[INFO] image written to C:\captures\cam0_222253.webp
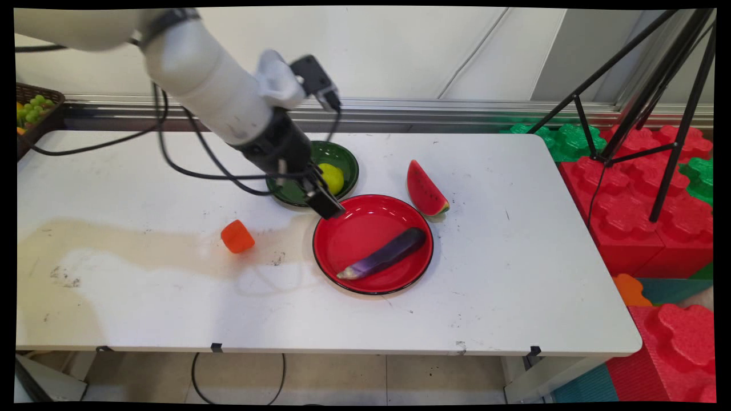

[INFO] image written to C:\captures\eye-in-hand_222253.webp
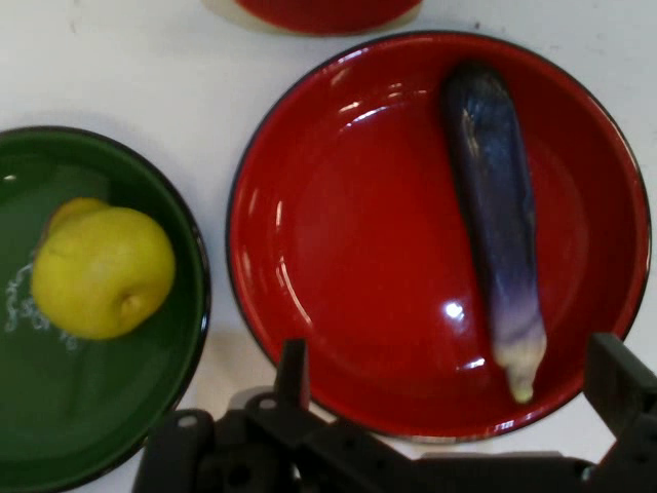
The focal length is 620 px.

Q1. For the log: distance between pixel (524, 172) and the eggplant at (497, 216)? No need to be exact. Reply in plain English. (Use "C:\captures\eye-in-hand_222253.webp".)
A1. They're about 3 cm apart.

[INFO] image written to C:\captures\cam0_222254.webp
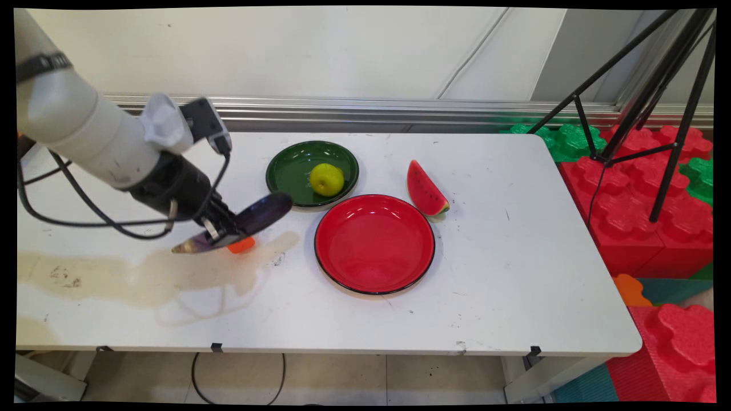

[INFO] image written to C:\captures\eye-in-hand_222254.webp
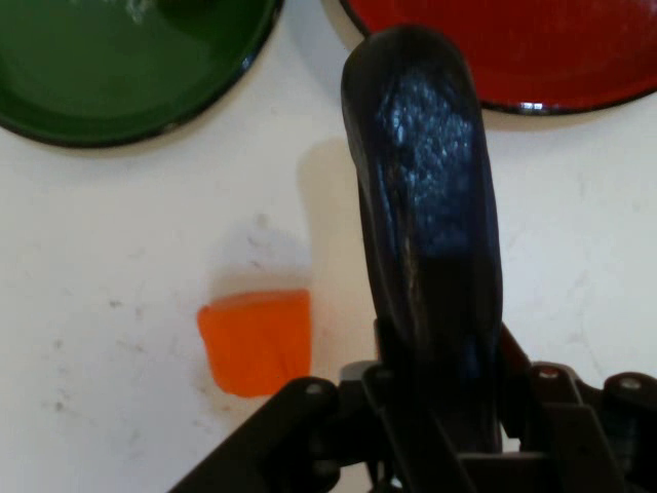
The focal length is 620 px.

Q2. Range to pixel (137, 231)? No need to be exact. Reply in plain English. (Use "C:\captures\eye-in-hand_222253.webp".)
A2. Close to 36 cm.

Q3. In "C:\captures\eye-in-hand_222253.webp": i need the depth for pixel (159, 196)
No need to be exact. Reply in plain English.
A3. Somewhere near 39 cm.

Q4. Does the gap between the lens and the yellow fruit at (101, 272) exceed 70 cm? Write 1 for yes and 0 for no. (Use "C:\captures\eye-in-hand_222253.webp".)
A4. 0

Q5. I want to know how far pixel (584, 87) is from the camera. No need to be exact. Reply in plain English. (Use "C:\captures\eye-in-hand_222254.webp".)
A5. Approximately 33 cm.

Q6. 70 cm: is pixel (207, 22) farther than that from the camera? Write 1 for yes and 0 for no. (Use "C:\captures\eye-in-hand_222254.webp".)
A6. 0

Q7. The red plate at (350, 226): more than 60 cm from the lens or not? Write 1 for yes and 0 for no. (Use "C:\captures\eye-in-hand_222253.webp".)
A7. 0

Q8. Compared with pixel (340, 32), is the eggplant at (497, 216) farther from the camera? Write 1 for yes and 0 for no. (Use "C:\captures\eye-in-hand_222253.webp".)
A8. 0

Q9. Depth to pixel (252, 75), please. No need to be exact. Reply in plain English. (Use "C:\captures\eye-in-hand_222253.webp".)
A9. It's roughly 42 cm from the lens.

